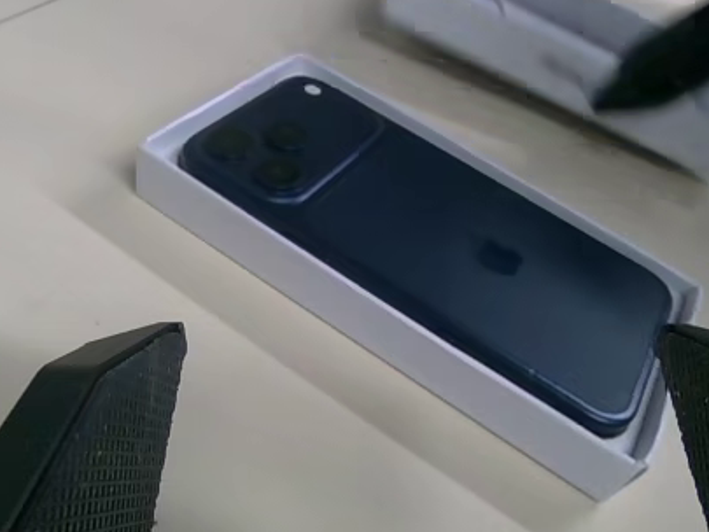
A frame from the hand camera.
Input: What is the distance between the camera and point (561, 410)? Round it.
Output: Depth: 7 inches.
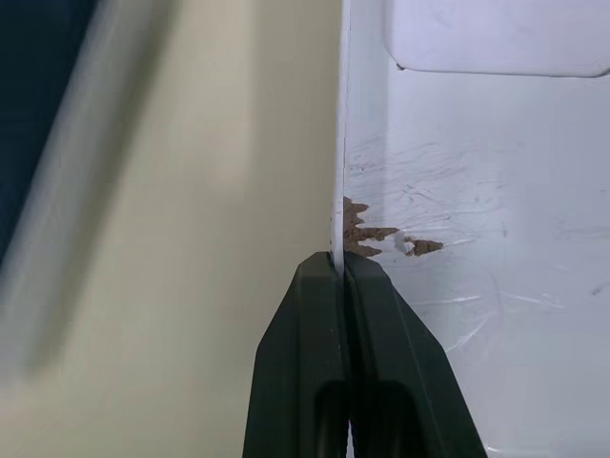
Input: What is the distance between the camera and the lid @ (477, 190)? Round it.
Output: Depth: 4 inches.
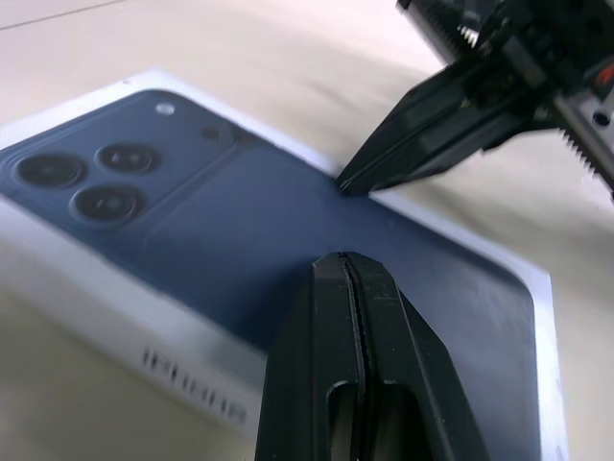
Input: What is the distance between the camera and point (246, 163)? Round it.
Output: Depth: 5 inches.
